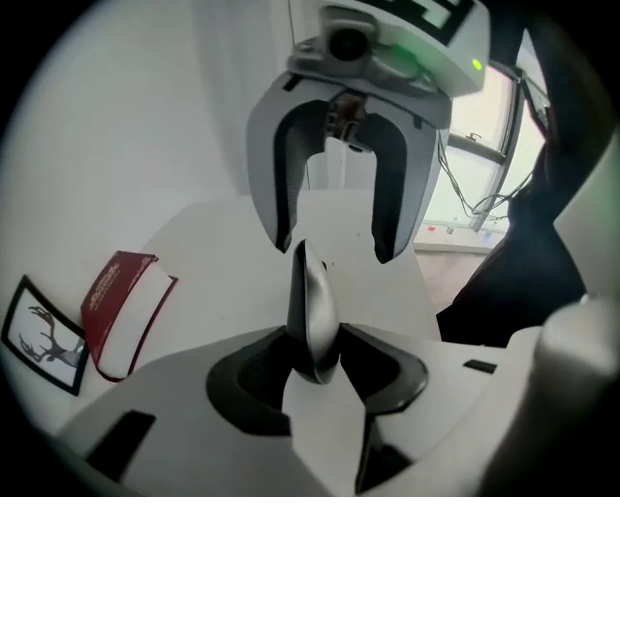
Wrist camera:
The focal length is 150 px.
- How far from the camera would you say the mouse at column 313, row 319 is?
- 9.2 cm.
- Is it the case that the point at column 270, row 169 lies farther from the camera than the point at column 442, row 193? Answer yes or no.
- No.
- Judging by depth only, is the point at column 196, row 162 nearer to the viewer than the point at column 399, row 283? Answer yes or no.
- No.
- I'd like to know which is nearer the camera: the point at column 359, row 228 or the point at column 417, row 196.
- The point at column 417, row 196.
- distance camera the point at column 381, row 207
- 8.3 cm.
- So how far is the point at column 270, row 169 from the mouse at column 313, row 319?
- 9.7 cm.
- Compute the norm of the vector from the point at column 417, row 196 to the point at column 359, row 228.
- 14.2 cm.
